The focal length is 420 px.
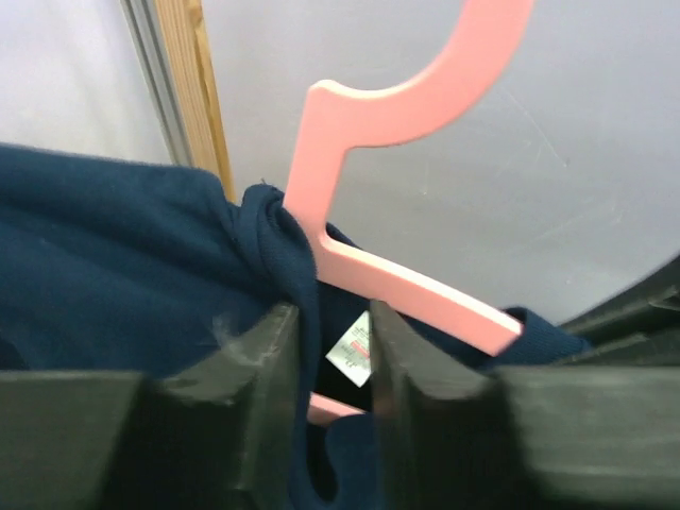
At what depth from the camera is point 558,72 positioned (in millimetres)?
418

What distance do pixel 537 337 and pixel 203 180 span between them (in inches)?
5.15

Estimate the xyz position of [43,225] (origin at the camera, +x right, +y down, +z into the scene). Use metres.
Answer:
(-0.110, -0.012, 0.152)

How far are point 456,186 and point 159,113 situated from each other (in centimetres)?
48.6

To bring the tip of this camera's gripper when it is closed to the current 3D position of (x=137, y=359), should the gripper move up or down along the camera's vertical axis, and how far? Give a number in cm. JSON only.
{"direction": "down", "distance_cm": 2.3}

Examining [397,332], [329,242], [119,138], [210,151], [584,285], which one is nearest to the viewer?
[397,332]

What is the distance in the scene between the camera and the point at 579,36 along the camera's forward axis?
39.1 centimetres

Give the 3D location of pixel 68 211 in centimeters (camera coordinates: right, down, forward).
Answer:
(-9.6, -1.6, 14.6)

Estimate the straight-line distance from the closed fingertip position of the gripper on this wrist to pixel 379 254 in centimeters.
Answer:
55.9

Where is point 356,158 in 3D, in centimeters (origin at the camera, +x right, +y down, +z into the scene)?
(2.4, -14.1, 59.9)

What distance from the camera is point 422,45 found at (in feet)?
1.507

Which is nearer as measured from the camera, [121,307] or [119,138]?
[121,307]

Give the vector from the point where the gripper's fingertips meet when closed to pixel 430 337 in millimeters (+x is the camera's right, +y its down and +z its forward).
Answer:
(36, 13, 6)

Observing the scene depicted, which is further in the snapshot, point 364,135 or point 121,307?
point 121,307

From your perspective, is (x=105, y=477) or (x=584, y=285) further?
(x=584, y=285)

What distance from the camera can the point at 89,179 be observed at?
14.4 centimetres

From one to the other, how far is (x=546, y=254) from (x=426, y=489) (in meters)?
0.565

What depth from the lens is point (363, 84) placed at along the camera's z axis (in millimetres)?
520

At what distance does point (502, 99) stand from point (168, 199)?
1.386 feet

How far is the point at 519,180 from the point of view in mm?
509

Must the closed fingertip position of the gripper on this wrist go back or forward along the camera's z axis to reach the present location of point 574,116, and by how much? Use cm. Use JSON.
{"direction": "forward", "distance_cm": 28.7}

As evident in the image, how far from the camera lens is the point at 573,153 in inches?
18.14

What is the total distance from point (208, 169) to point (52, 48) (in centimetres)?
25.5

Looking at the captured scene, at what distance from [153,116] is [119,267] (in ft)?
2.006

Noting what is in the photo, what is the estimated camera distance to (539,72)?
1.396 ft

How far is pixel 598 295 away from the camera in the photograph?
56.5cm

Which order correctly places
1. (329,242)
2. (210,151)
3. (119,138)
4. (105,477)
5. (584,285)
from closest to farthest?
(105,477) → (329,242) → (210,151) → (584,285) → (119,138)
